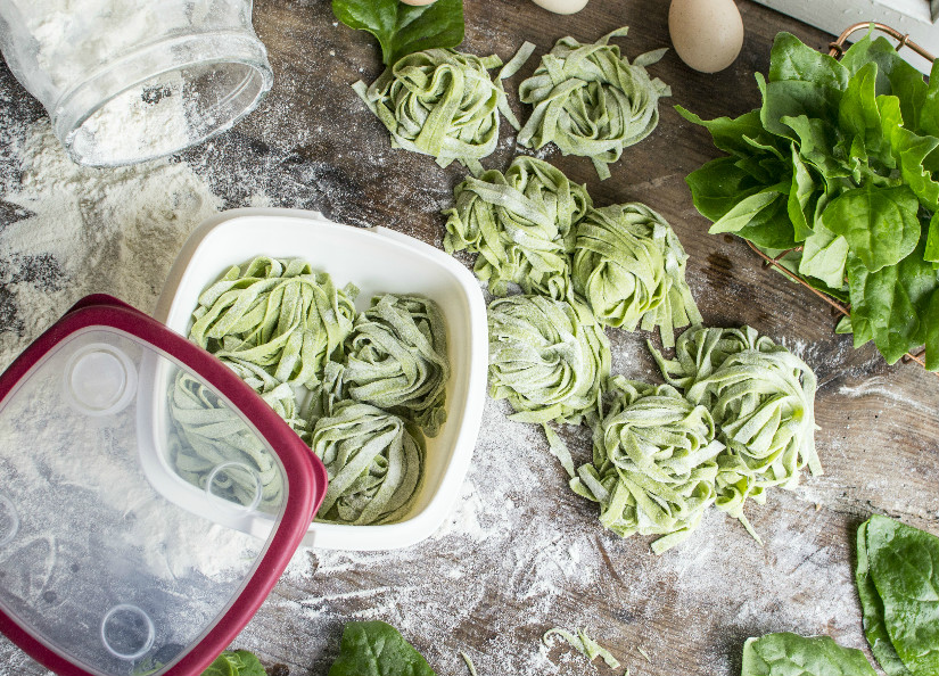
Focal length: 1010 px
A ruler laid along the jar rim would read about 11.2cm.
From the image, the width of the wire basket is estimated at 16.7cm.
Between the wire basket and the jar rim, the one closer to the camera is the jar rim.
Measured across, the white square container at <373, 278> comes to 17.3cm.
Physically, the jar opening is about 11.3cm in length.
